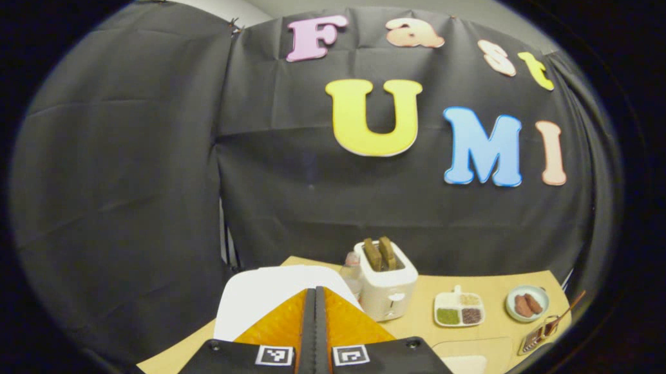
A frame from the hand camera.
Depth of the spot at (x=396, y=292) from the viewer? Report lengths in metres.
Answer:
About 0.411m.
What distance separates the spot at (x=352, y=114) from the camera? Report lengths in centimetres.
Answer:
Somewhere near 72.6cm.
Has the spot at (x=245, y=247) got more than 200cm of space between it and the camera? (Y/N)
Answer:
N
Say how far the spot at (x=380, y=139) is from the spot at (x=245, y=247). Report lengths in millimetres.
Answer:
Close to 852mm.
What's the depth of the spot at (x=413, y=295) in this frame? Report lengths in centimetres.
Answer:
The depth is 54.3cm.
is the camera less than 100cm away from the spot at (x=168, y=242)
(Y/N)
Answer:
Y
